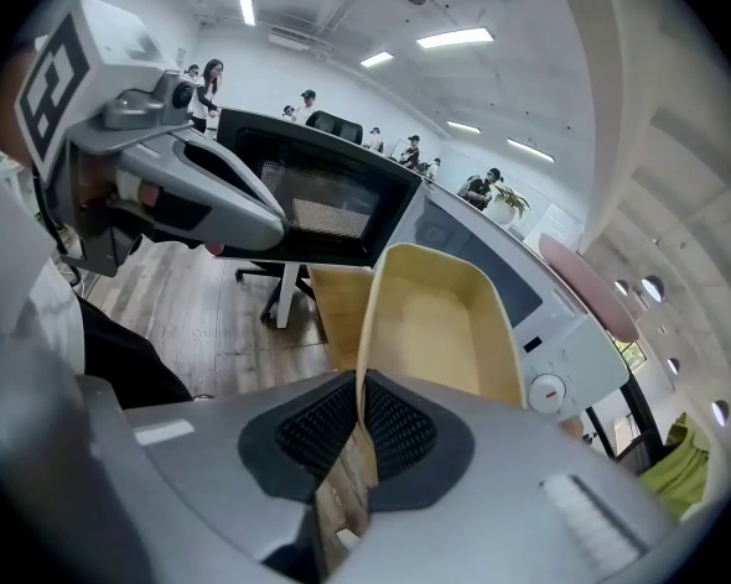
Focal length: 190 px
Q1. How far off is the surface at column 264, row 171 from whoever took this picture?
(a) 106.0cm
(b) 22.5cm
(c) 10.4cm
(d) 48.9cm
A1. (b)

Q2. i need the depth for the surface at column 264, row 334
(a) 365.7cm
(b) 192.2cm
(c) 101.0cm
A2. (c)

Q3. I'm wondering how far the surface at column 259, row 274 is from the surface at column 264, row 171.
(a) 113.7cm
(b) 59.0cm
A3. (a)

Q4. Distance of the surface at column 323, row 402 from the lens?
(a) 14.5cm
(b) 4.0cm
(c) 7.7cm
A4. (c)

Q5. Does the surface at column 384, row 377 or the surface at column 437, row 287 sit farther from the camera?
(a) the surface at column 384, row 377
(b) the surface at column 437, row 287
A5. (b)

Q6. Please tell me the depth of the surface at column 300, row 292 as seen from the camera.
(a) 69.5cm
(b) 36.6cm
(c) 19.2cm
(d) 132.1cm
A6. (d)

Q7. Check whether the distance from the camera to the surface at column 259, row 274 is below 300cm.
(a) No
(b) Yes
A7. (b)

